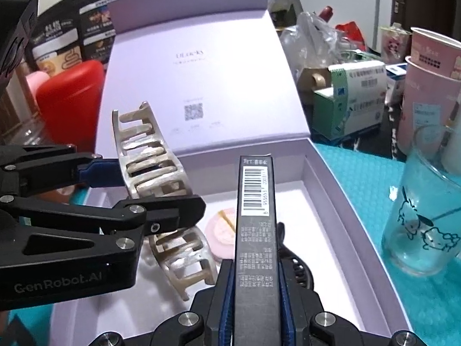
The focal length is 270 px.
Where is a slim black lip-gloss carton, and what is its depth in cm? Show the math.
Location: (256, 248)
Edge pixels: (235, 276), (279, 276)
Apparent size = 279 - 235 = 44 px
Actual size ≈ 1.7 cm
Distance = focal length * actual size / apparent size = 270 * 1.7 / 44 = 10.4 cm
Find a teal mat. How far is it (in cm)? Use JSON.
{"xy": [448, 317], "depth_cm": 16.5}
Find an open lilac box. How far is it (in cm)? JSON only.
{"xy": [353, 231], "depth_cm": 18.7}
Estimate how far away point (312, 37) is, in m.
0.359
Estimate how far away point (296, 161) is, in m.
0.274
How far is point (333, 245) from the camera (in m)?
0.224
